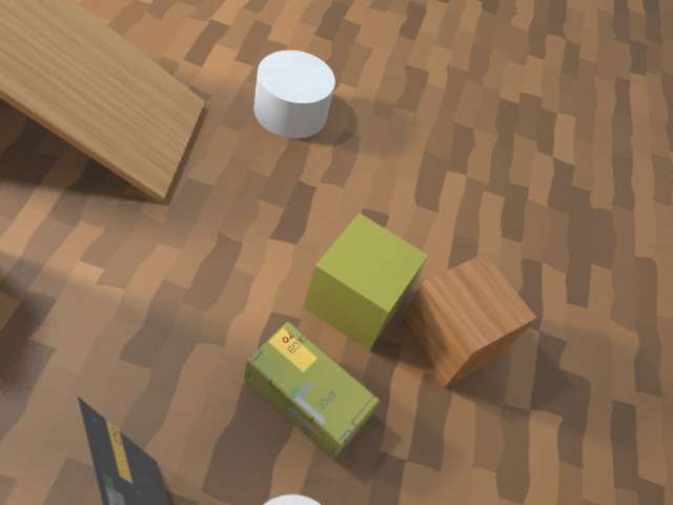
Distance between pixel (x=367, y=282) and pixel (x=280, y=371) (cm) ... 5.2 centimetres
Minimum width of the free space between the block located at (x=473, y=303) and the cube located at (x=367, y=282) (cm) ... 0.4 centimetres
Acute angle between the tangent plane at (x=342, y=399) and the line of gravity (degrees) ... 90 deg
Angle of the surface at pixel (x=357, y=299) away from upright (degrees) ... 1 deg
